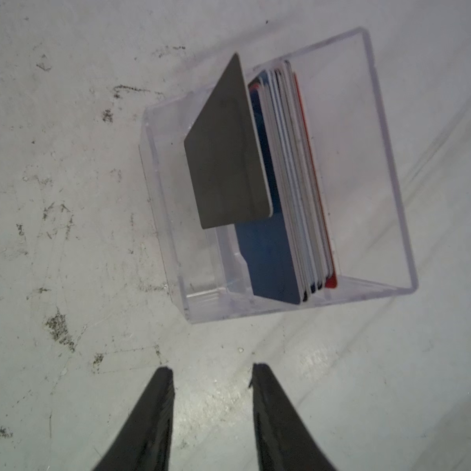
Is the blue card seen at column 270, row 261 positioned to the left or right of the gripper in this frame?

right

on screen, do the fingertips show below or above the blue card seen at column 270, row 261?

below

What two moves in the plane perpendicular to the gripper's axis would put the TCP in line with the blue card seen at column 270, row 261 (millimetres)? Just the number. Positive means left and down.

[-26, -24]

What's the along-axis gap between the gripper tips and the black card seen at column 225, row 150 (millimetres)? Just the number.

51

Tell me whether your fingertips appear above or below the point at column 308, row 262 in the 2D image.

below

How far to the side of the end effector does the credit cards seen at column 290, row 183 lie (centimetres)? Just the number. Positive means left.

-3.1

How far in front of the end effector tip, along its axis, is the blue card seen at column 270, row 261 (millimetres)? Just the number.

37

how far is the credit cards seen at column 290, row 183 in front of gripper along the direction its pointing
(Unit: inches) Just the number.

1.6

